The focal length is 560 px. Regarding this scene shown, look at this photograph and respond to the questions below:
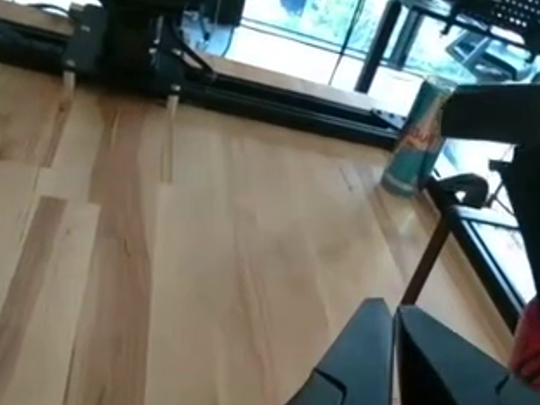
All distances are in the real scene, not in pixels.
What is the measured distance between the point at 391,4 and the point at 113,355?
247.9cm

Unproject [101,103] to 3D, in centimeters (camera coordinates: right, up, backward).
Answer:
(-17.3, 10.3, -62.7)

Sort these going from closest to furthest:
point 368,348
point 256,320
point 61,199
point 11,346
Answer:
1. point 368,348
2. point 11,346
3. point 256,320
4. point 61,199

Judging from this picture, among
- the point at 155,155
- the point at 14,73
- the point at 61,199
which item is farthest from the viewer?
the point at 14,73

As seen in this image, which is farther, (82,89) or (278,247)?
(82,89)

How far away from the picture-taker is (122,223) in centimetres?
47.2

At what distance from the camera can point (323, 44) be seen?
366.7 cm

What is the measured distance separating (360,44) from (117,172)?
3158 mm

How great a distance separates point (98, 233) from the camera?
455 mm

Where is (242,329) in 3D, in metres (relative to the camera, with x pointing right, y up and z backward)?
(-0.019, -0.092, -0.411)

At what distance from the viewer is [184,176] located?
558 millimetres

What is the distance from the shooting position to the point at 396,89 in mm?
3576

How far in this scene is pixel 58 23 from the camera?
0.747 m

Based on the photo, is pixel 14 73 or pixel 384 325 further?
pixel 14 73

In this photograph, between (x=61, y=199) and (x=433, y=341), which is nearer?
(x=433, y=341)

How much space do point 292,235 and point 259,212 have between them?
40 millimetres

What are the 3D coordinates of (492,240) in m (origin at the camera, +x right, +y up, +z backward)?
(0.245, -0.042, -0.593)

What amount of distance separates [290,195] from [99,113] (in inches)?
8.32

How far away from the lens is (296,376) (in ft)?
1.267

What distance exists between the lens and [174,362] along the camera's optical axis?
1.218ft

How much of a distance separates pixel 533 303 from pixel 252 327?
0.716 feet

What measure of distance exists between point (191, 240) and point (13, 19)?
0.413 metres

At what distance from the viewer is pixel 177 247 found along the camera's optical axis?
18.35 inches
